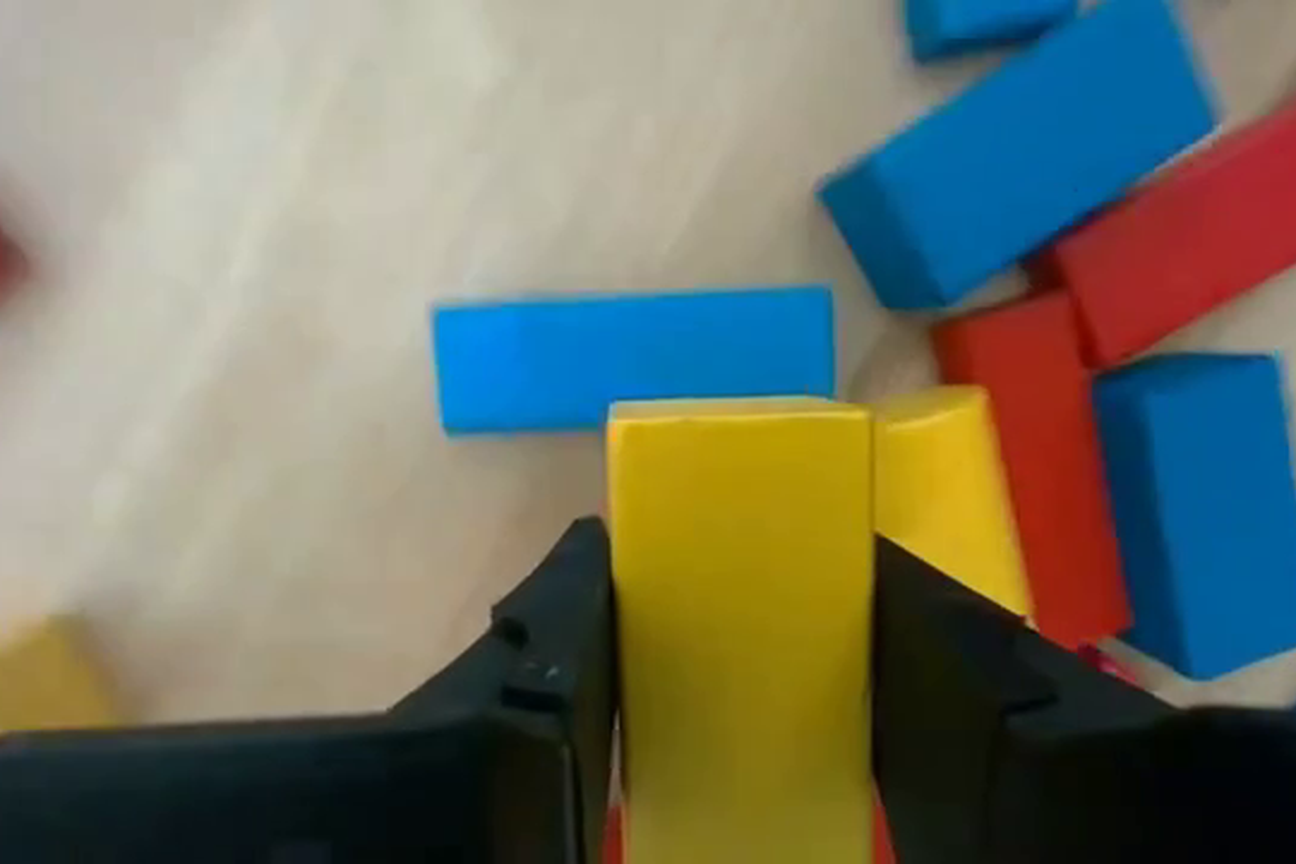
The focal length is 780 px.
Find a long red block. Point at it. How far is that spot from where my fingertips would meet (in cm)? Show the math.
Where the fingertips would meet: pixel (733, 577), depth: about 11.0 cm
Long red block: pixel (1004, 346), depth: about 15.2 cm
Forward = object depth - fingertip depth = 15.2 - 11.0 = 4.2 cm
Right of the fingertips: about 5.7 cm
Down from the fingertips: about -3.8 cm
Distance = sqrt(forward^2 + right^2 + down^2) = sqrt(4.2^2 + 5.7^2 + (-3.8)^2) = 8.0 cm
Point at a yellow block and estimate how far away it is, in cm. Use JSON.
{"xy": [738, 471], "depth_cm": 8.5}
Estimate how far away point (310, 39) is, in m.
0.14
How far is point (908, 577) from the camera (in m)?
0.09
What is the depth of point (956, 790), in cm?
7.1
